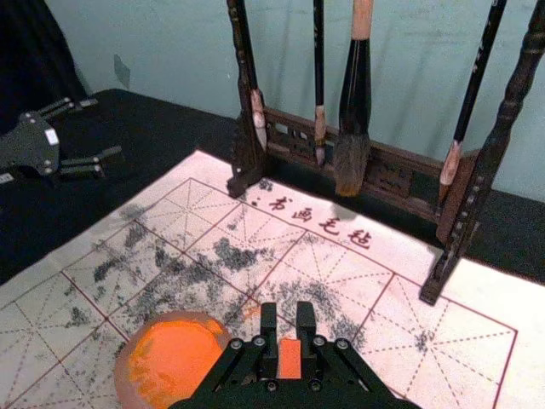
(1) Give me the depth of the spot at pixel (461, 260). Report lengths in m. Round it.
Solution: 0.31 m.
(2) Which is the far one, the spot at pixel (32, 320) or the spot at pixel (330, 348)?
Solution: The spot at pixel (32, 320).
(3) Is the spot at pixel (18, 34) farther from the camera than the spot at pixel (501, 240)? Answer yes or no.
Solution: Yes.
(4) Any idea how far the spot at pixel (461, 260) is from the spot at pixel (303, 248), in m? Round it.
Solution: 0.15 m.
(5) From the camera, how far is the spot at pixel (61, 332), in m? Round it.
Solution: 0.31 m.
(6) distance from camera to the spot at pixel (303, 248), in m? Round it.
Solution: 0.35 m.
